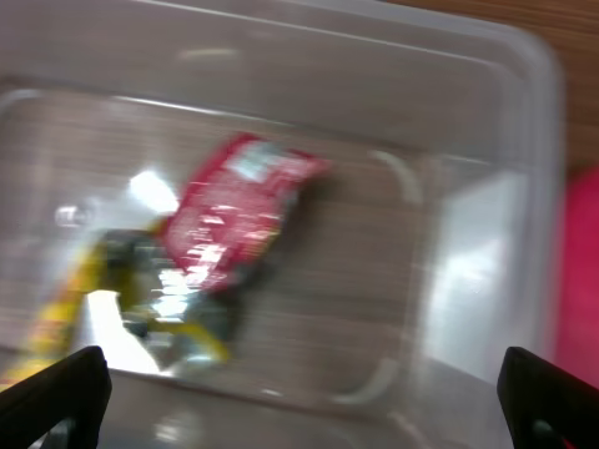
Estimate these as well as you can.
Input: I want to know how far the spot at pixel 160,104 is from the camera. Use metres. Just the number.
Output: 0.248
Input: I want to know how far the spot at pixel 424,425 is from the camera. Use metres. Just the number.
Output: 0.216
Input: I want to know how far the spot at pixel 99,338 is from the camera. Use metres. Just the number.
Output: 0.223
